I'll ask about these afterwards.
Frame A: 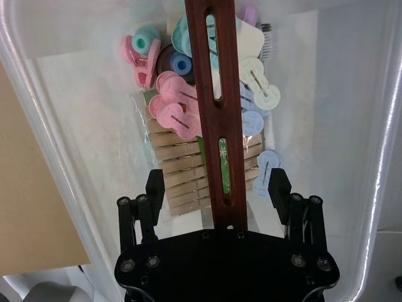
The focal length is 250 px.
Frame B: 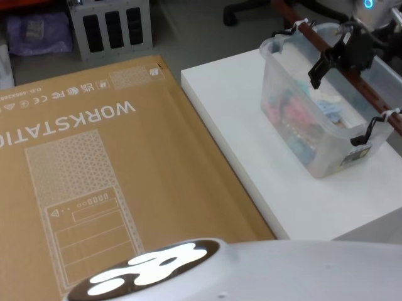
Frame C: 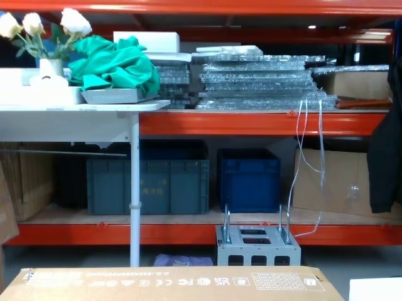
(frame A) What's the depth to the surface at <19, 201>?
approximately 37.1 cm
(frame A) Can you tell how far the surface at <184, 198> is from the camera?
approximately 28.0 cm
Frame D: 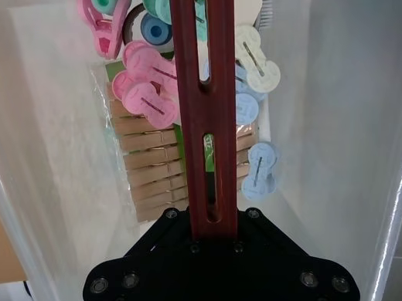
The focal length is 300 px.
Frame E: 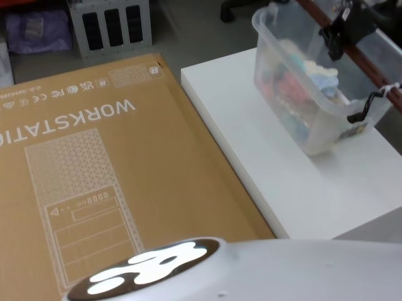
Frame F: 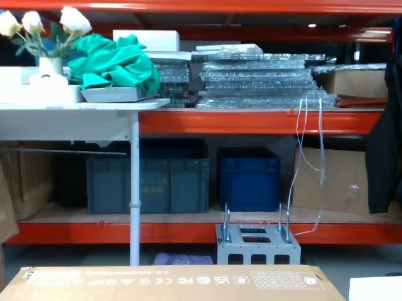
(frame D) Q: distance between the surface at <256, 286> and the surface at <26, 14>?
approximately 31.6 cm
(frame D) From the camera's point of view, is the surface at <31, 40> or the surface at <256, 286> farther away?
the surface at <31, 40>
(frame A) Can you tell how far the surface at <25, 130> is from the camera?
approximately 32.8 cm
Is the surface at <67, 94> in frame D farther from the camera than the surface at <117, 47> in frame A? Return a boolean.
true
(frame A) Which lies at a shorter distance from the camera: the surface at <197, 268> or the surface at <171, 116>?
the surface at <197, 268>
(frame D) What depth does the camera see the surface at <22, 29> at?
approximately 28.9 cm
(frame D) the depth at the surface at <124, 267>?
approximately 11.6 cm
